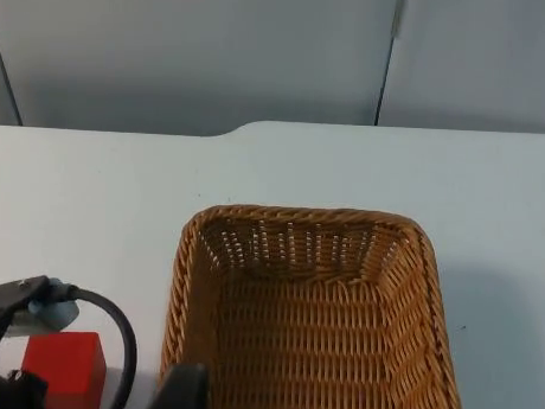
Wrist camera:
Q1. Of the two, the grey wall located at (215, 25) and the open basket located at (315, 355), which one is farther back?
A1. grey wall

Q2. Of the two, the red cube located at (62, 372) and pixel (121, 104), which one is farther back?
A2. pixel (121, 104)

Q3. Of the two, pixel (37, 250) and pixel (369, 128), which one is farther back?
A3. pixel (369, 128)

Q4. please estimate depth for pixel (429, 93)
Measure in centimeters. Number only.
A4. 78

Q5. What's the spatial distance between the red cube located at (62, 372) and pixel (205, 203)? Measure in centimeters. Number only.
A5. 24

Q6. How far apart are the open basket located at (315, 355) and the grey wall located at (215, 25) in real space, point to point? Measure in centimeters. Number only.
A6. 35

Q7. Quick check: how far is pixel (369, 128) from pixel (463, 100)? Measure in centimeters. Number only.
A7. 11

